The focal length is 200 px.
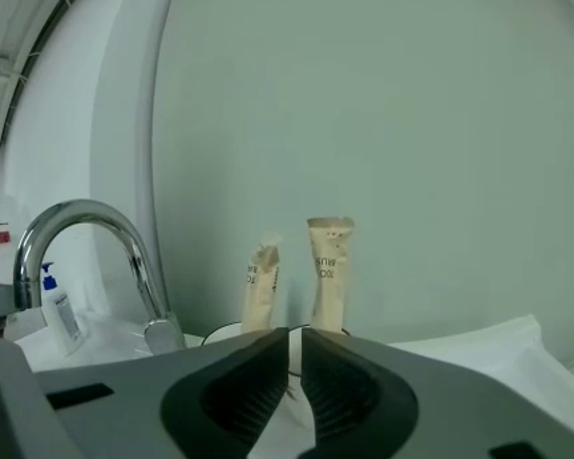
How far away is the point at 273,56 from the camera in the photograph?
34.7cm

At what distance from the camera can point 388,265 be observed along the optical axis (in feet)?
1.089

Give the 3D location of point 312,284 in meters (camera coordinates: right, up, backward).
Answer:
(0.049, -0.104, -0.370)

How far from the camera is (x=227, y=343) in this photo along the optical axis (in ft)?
0.303

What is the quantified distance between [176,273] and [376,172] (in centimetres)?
49.8

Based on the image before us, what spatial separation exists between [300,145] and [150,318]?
0.357 m

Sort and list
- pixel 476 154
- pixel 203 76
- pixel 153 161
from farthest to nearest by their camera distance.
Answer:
pixel 153 161 → pixel 203 76 → pixel 476 154

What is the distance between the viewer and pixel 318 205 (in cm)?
35.5

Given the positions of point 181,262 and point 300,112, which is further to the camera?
point 181,262

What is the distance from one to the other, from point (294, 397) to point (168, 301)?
470 millimetres

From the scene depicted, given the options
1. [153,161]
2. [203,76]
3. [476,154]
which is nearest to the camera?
[476,154]

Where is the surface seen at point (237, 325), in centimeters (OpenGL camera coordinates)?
(-6.0, -11.4, -22.3)

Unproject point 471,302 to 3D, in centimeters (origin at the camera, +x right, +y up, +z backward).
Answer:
(36.0, -14.5, -29.3)

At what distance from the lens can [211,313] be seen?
44.0cm

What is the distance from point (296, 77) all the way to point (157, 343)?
495mm

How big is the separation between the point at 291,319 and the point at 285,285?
0.076 m

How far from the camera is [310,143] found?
13.69 inches

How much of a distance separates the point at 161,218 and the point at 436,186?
23.60 inches

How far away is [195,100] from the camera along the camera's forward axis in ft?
1.325

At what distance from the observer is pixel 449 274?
30.3 cm

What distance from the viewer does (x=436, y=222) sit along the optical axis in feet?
0.992

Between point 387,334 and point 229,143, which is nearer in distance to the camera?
point 387,334

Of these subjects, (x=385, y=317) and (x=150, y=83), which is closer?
(x=385, y=317)
